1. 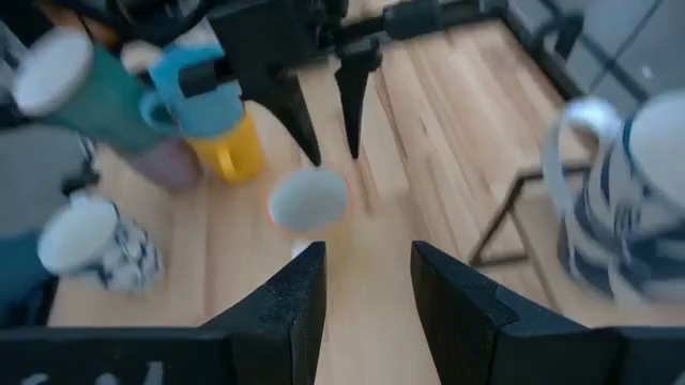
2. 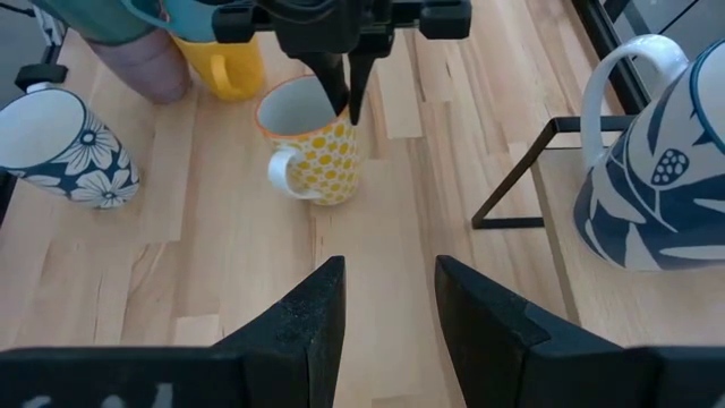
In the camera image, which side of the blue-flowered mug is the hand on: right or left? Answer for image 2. right
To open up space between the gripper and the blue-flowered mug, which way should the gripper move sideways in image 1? left
